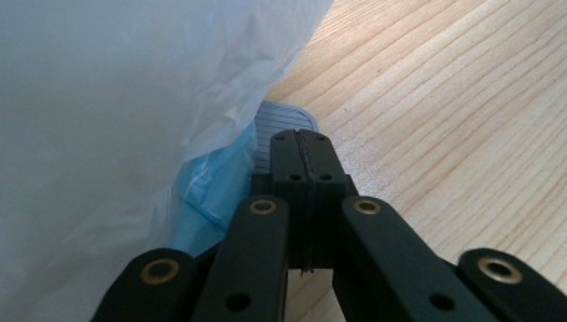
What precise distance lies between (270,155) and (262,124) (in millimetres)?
39

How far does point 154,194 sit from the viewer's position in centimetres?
10.6

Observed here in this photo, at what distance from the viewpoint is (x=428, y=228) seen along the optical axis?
0.113 meters

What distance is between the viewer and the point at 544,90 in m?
0.141

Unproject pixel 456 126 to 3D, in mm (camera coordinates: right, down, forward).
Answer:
(72, -15, 135)

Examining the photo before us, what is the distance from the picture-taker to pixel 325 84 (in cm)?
15.4

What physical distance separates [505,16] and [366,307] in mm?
180

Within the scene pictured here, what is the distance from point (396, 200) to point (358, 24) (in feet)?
0.349

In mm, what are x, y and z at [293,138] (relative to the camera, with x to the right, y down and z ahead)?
(3, -8, 108)

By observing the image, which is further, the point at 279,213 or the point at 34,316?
the point at 34,316

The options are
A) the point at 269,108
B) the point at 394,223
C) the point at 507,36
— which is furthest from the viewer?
the point at 507,36

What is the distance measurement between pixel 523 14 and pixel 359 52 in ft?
0.294

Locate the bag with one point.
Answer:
(112,98)

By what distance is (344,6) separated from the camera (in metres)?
0.187

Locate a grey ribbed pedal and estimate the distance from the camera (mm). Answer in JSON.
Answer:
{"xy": [281, 120], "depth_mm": 134}

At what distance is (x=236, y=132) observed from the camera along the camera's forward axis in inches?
4.44

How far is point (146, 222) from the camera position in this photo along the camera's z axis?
0.348 ft

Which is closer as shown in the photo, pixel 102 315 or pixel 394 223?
pixel 102 315

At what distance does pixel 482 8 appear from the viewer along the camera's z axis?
17.6 centimetres
